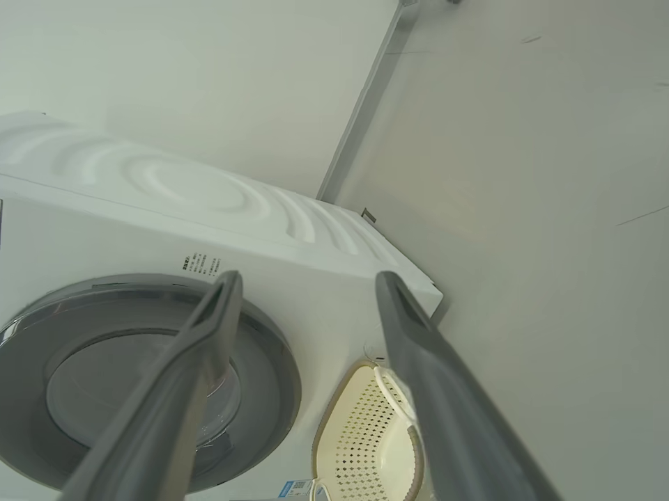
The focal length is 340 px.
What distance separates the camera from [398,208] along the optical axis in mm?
877

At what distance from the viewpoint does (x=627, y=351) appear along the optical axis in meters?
0.391

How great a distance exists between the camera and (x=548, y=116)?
1.875 feet

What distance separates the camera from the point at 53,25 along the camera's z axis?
0.746 m

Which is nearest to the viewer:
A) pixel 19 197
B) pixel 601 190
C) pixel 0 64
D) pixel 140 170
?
pixel 19 197

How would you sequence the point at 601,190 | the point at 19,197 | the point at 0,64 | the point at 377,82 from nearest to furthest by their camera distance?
the point at 19,197
the point at 601,190
the point at 0,64
the point at 377,82

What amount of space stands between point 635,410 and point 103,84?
1176 millimetres

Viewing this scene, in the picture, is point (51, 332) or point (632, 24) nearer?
point (51, 332)

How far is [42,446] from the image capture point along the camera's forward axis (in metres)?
0.457

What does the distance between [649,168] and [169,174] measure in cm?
72.1

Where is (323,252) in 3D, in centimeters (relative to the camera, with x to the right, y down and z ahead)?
(-2.2, 0.4, 58.1)

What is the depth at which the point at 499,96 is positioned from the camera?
67.6cm

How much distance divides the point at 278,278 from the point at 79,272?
0.266 metres

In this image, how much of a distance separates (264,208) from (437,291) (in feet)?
1.214

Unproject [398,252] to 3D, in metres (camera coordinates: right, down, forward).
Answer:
(0.136, 0.006, 0.767)

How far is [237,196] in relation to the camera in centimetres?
69.4

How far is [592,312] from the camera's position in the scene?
435mm

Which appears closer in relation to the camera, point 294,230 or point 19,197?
point 19,197

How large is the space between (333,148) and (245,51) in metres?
0.357

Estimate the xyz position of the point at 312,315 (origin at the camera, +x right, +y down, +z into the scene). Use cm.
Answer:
(-3.7, 10.5, 54.1)

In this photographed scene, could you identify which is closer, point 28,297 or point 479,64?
point 28,297

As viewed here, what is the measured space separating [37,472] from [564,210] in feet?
2.955

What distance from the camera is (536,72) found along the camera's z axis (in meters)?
0.618
